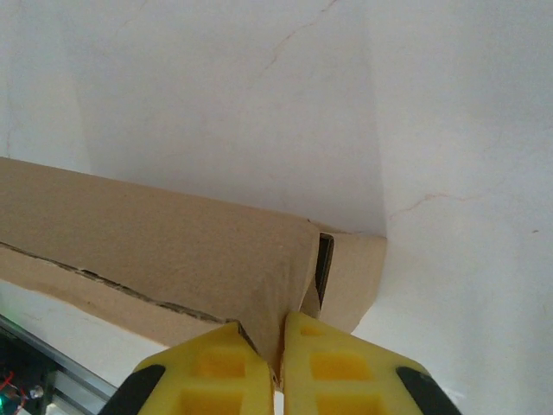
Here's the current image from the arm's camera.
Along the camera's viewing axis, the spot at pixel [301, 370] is 6.2 centimetres out.
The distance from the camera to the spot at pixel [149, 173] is 33.6 centimetres.
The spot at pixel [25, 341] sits 41.9 centimetres from the camera.
